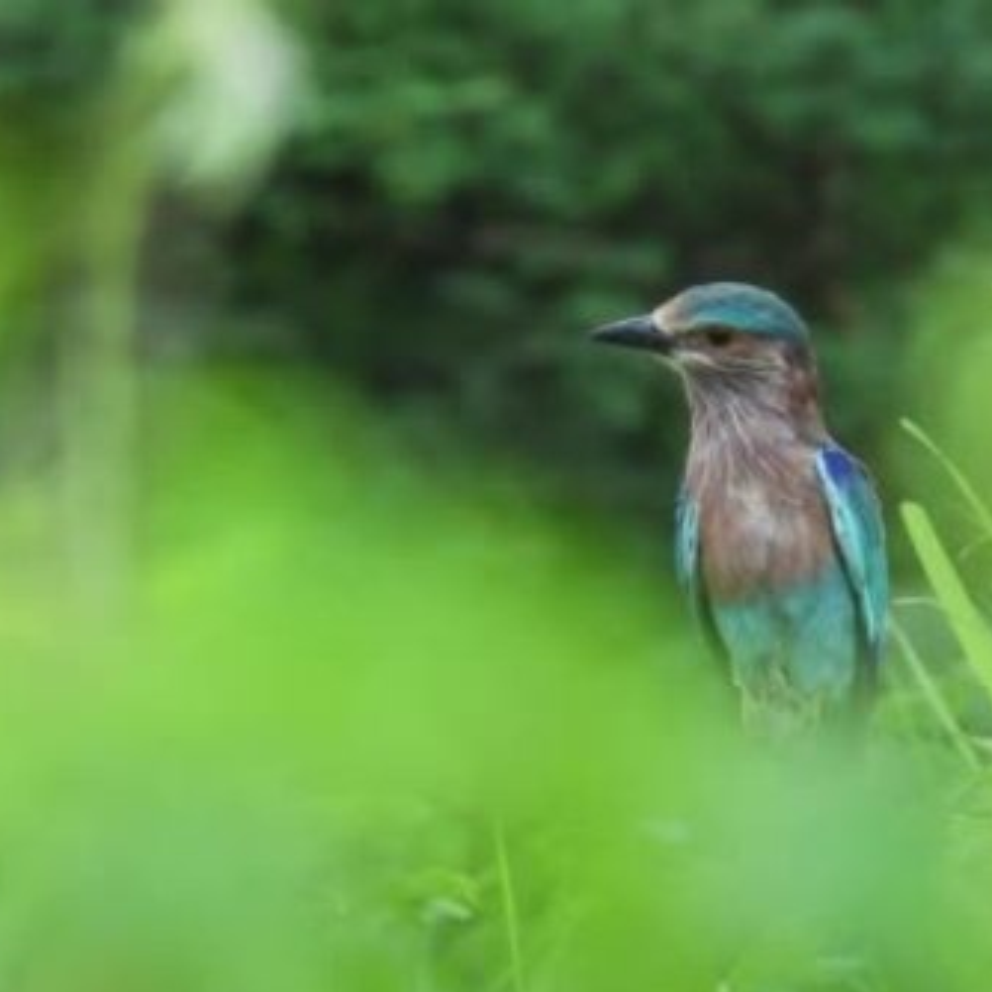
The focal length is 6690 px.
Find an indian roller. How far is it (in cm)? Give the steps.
Position in the image: (770, 509)
Edge pixels: (711, 289), (824, 717)
Apparent size = √((824 − 711)² + (717 − 289)²) = 443 px
Actual size ≈ 15.5 cm
Depth = focal length × actual size ÷ apparent size = 6690 × 15.5 ÷ 443 = 234.1 cm
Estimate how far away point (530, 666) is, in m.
1.18
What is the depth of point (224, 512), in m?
1.20
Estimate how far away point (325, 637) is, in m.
1.18
